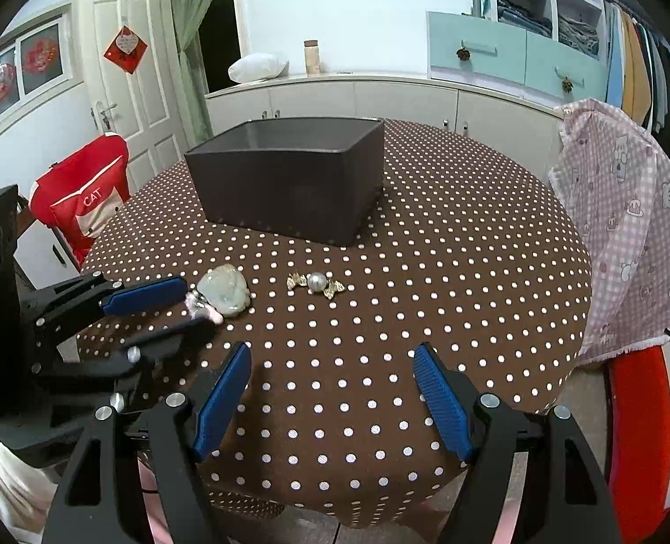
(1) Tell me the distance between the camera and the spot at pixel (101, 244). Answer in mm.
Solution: 227 mm or so.
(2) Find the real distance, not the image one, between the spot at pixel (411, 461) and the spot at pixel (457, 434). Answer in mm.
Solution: About 40 mm.
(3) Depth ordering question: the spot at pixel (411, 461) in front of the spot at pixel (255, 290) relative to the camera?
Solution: yes
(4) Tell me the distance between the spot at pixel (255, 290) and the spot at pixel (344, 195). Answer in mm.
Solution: roughly 79 mm
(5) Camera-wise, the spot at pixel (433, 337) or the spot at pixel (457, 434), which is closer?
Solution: It's the spot at pixel (457, 434).
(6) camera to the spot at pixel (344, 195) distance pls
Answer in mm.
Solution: Somewhere near 159 mm.
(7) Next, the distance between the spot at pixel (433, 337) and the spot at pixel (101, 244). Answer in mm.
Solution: About 338 mm, straight-line.
